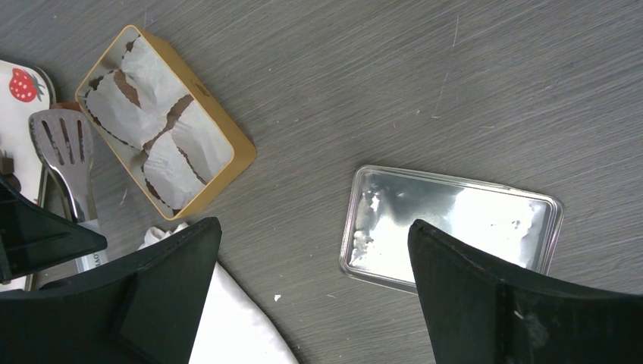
Does the white cloth at (239,337) lie on the left-hand or right-hand side of the gripper? left
The white cloth at (239,337): still ahead of the fingertips after they advance 5cm in the direction they face? True or false? false
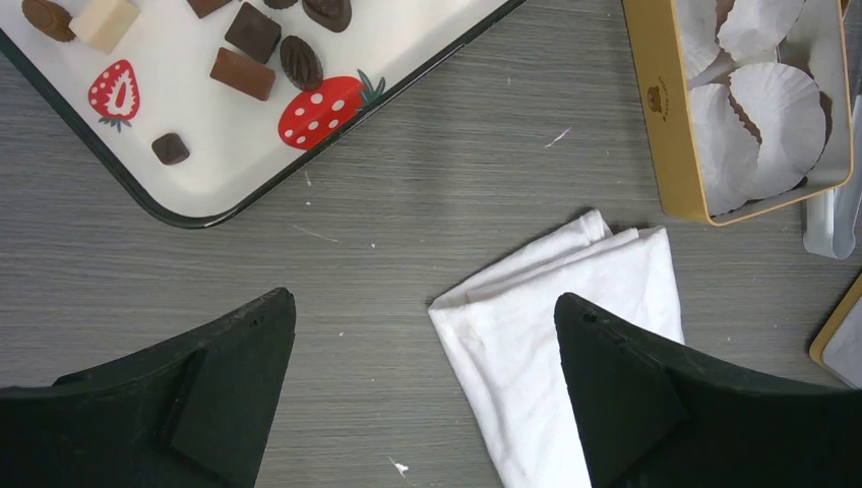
Does the white cloth at (492,315) lie on the left-hand or right-hand side of the gripper? right
The strawberry tray at (130,96): still ahead of the fingertips after they advance 8cm in the direction they face? True or false? true
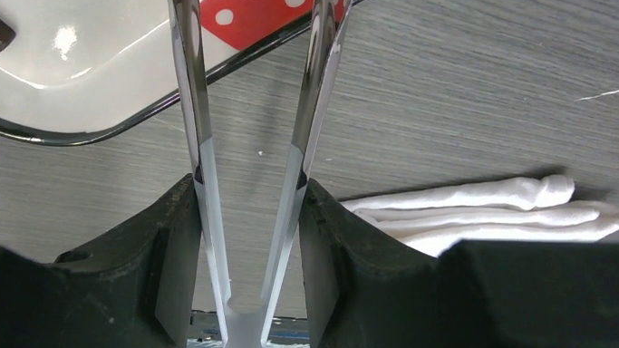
Does the white cloth at (517,208) lie on the left-hand or right-hand side of the gripper? right
The white cloth at (517,208): still ahead of the fingertips after they advance 1cm in the direction they face? True or false? true
